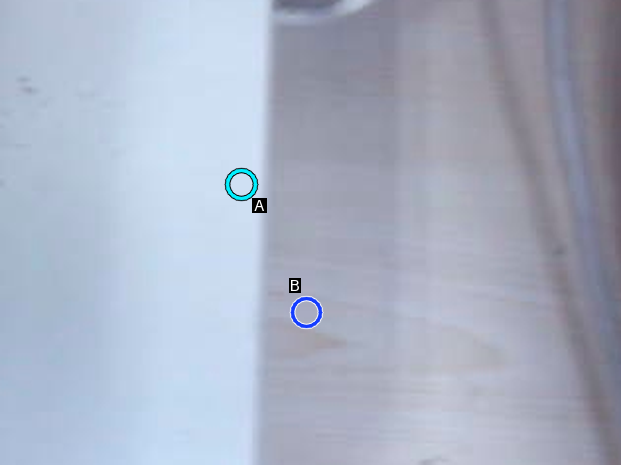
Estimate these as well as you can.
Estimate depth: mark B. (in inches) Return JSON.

{"answer_in": 11.4}

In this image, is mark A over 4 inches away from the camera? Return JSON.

{"answer": true}

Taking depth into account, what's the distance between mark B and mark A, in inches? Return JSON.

{"answer_in": 2.7}

